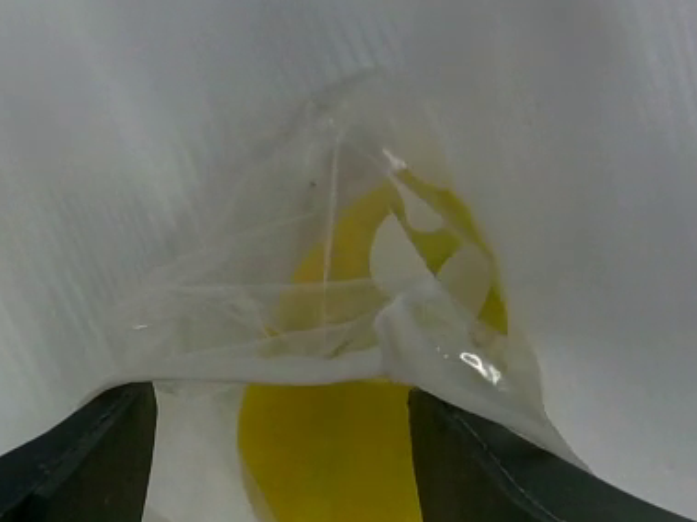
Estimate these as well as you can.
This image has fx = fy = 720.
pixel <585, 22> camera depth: 20.3 cm
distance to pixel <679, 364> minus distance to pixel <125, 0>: 4.8 cm
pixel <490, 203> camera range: 20.5 cm
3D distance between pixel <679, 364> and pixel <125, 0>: 18.8 cm
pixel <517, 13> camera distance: 19.9 cm
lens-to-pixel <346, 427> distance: 18.6 cm
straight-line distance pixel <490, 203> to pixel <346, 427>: 7.3 cm
